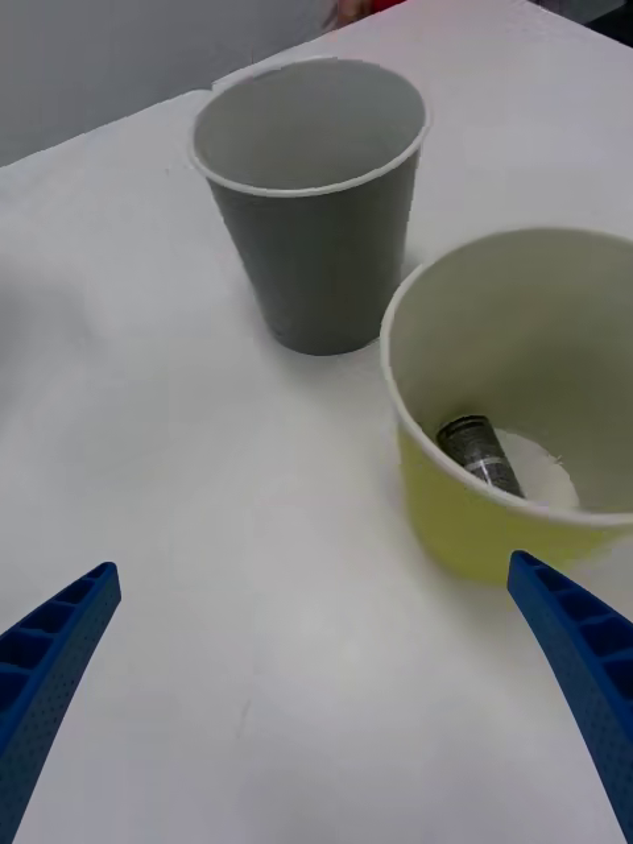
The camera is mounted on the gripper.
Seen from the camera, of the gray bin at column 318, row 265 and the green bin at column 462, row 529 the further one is the gray bin.
